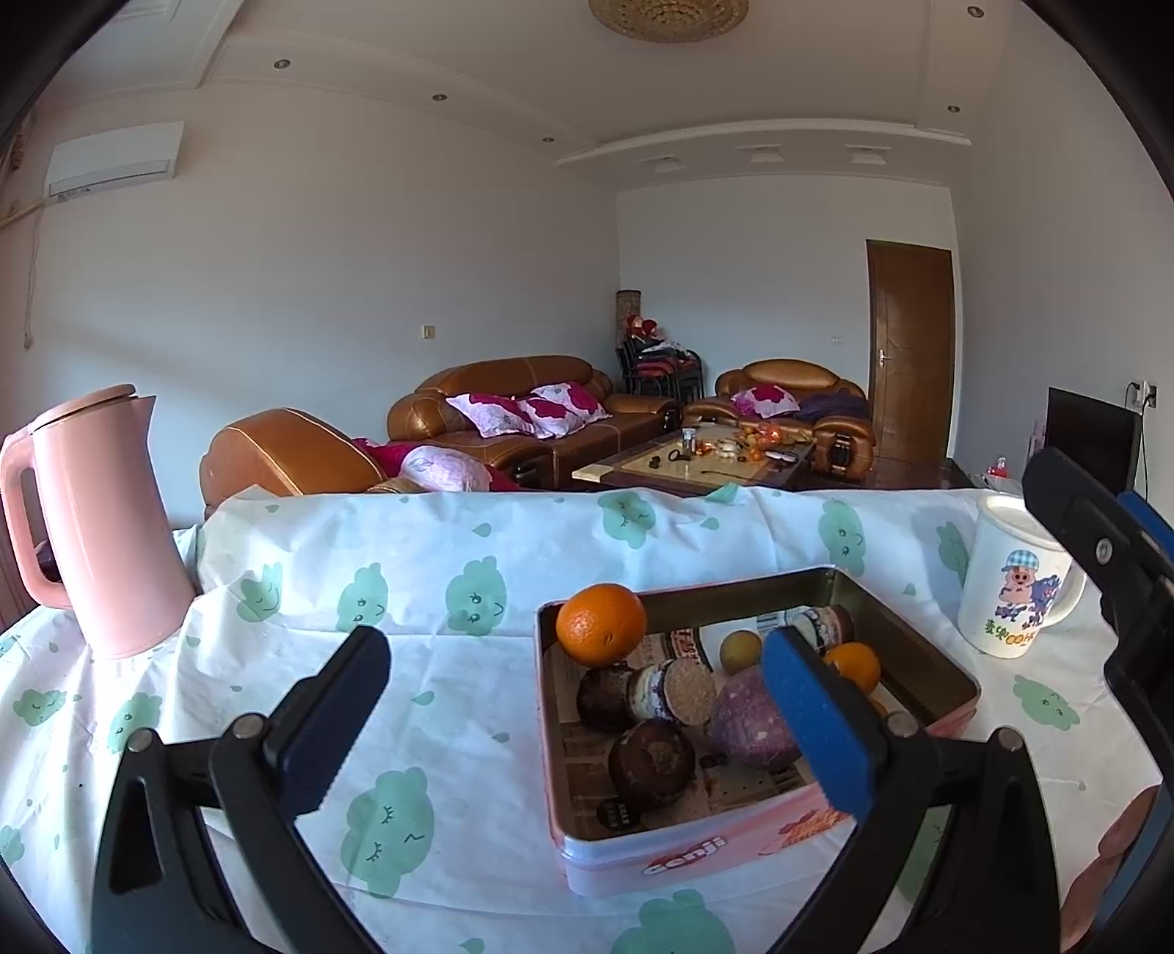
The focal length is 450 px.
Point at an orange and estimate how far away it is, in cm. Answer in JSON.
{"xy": [601, 624], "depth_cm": 21.2}
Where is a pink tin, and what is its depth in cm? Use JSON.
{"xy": [735, 816], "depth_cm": 11.1}
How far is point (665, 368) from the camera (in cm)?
392.5
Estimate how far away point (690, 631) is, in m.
0.268
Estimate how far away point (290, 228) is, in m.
1.751
